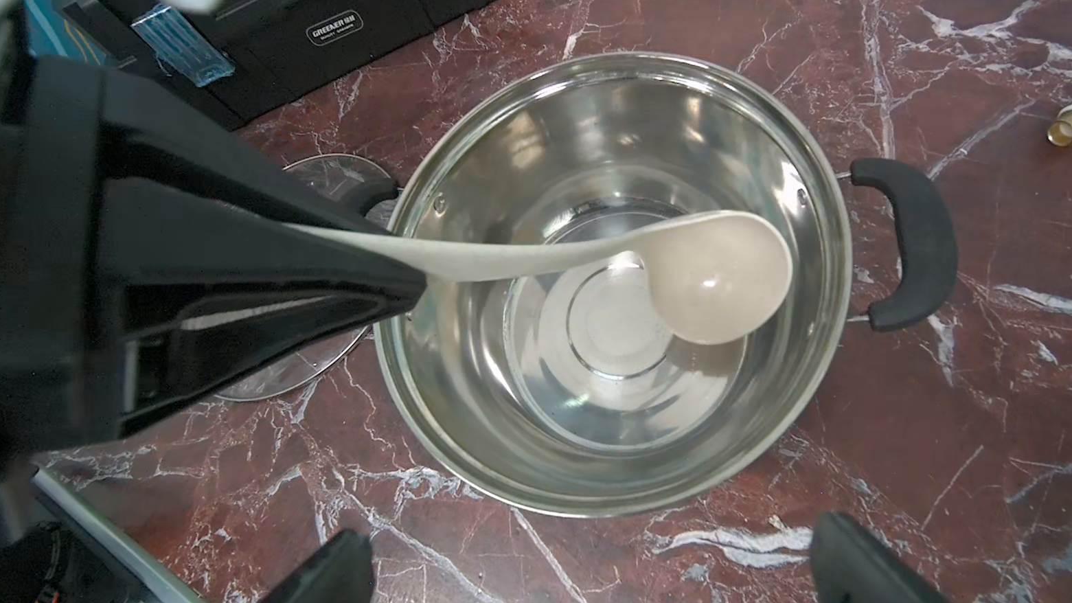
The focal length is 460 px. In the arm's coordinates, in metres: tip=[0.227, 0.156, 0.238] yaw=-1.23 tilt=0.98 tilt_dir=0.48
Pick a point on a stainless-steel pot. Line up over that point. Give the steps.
Stainless-steel pot: at (584, 415)
Where the gripper would land: (664, 545)
Error right in the picture ≈ -0.052 m
Error up in the picture ≈ 0.076 m
Picture right, in the arm's axes = (cos(yaw), sin(yaw)) = (cos(-1.23), sin(-1.23)) = (0.334, -0.942)
Picture up, in the arm's axes = (-sin(yaw), cos(yaw)) = (0.942, 0.334)
Move = error right * picture right + error up * picture up = -0.052 * (0.334, -0.942) + 0.076 * (0.942, 0.334) = (0.054, 0.074) m
Goal = tip + move = (0.227, 0.156) + (0.054, 0.074) = (0.281, 0.230) m
Length of the move = sqrt(0.054^2 + 0.074^2) = 0.092 m
Lined up already (within 0.02 m)? 0.092 >= 0.02, so no
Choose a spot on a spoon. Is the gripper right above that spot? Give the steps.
Spoon: at (717, 257)
Where the gripper would land: (664, 545)
Error right in the picture ≈ 0.046 m
Error up in the picture ≈ 0.139 m
Picture right, in the arm's axes = (cos(yaw), sin(yaw)) = (cos(-1.23), sin(-1.23)) = (0.334, -0.942)
Picture up, in the arm's axes = (-sin(yaw), cos(yaw)) = (0.942, 0.334)
Move = error right * picture right + error up * picture up = 0.046 * (0.334, -0.942) + 0.139 * (0.942, 0.334) = (0.146, 0.003) m
Goal = tip + move = (0.227, 0.156) + (0.146, 0.003) = (0.373, 0.159) m
Length of the move = sqrt(0.146^2 + 0.003^2) = 0.146 m
Lined up (within 0.02 m)? 0.146 >= 0.02, so no
